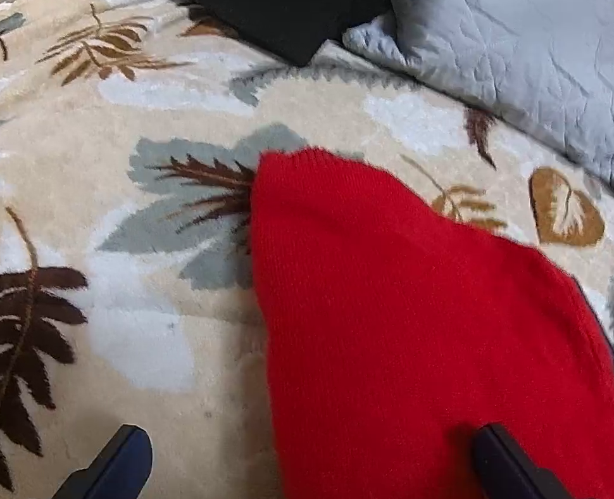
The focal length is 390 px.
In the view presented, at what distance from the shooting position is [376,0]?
36.4cm

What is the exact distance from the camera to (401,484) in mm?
97

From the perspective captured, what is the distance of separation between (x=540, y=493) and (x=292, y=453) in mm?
75

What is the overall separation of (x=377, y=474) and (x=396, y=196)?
5.07 inches

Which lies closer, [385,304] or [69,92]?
[385,304]

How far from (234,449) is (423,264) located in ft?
0.35

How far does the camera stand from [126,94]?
0.809 ft

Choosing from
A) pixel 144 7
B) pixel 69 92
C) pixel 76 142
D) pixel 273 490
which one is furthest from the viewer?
pixel 144 7

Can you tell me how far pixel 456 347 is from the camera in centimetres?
13.4

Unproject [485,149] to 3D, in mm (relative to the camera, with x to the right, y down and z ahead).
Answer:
(176, -106, 355)

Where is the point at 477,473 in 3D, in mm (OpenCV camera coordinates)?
(53, 67, 97)

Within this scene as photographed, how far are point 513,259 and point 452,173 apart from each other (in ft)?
0.46

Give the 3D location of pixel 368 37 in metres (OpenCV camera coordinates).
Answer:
(0.067, -0.241, 0.390)

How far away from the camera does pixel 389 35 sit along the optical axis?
1.289 feet

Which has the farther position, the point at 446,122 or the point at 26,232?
the point at 446,122

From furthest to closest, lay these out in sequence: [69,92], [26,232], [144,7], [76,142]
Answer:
[144,7] > [69,92] > [76,142] > [26,232]

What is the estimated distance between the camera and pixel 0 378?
4.48 inches

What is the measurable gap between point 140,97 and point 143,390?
0.687 ft

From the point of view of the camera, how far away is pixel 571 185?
0.39 m

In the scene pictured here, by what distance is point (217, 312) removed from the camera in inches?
6.46

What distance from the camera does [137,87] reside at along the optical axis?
25.6 centimetres

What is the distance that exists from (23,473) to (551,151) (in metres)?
0.60

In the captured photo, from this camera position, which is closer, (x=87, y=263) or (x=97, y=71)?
(x=87, y=263)
